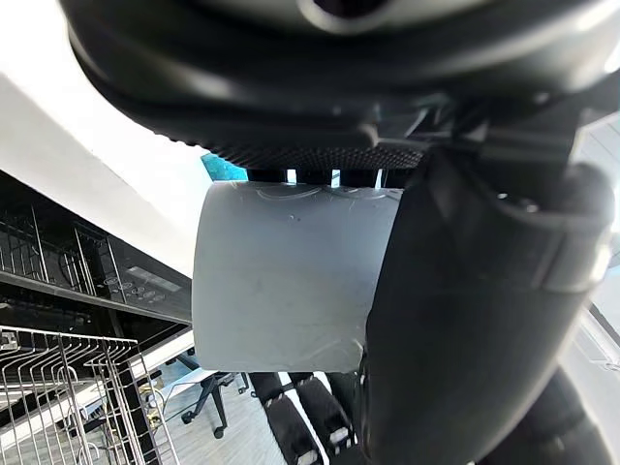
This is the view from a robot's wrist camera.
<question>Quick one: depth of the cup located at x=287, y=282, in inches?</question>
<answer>3.3 in</answer>
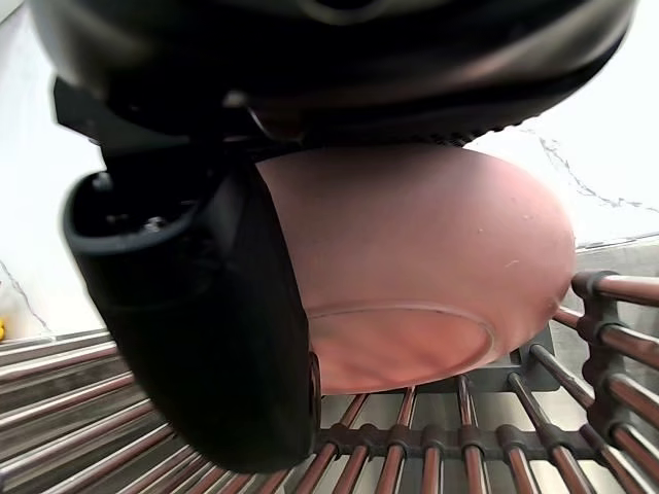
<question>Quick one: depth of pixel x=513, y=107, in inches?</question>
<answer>2.1 in</answer>
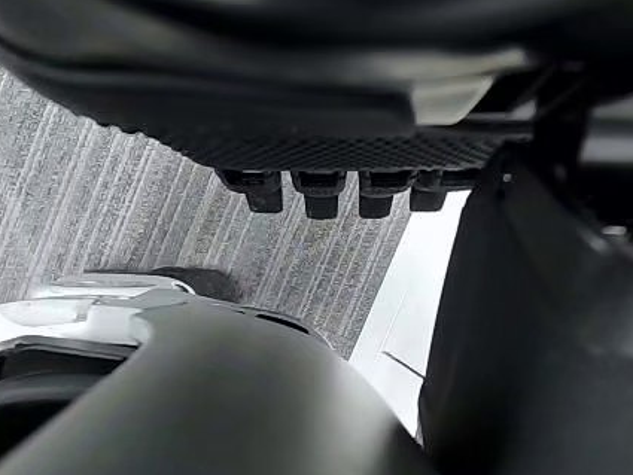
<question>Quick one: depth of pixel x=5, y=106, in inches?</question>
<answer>21.5 in</answer>
